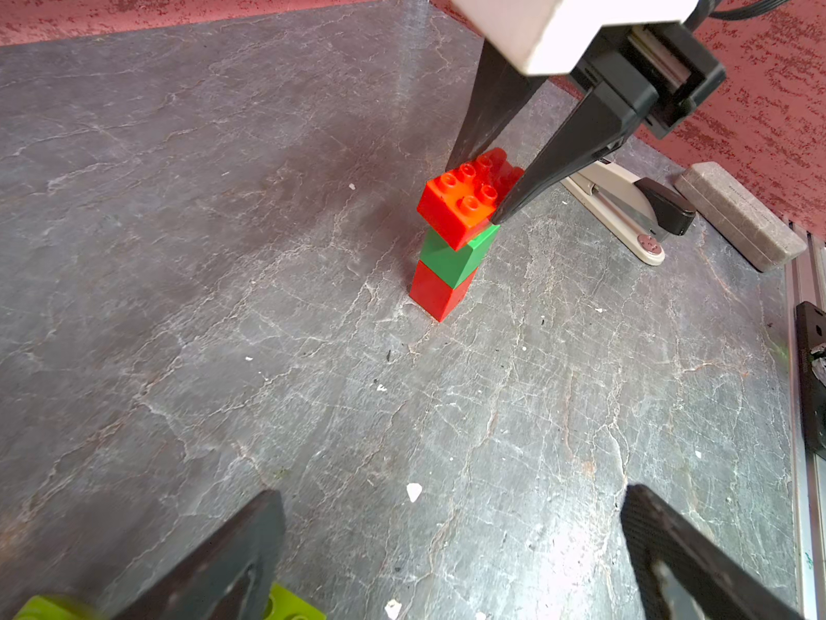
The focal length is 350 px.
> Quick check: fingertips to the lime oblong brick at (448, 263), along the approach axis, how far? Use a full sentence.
Counting only the direction the gripper points, the lime oblong brick at (448, 263) is ahead of the jaw tips by 14.9cm.
